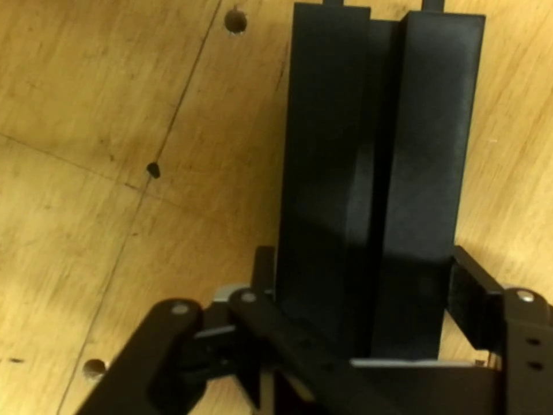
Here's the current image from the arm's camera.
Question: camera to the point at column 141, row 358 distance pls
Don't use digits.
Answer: four inches

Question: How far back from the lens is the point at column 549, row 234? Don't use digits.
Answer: seven inches

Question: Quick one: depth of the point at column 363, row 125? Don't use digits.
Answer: six inches

